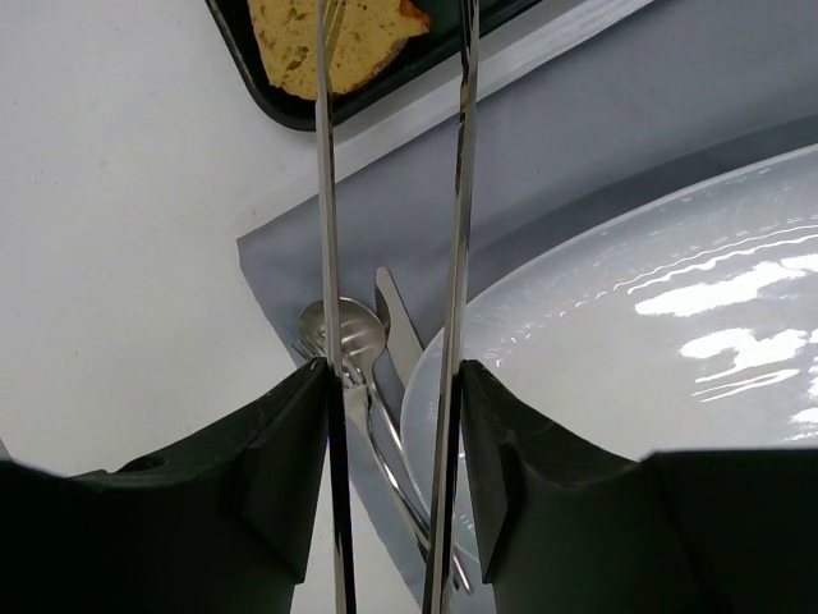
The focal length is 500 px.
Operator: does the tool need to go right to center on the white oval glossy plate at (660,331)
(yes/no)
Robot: Yes.
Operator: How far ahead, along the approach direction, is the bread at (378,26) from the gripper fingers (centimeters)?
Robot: 15.2 cm.
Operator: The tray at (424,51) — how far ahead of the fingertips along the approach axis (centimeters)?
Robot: 15.4 cm.
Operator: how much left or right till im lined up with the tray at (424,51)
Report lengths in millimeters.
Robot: Right: 12 mm.
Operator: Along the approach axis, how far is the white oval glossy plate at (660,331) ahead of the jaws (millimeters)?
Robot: 58 mm.
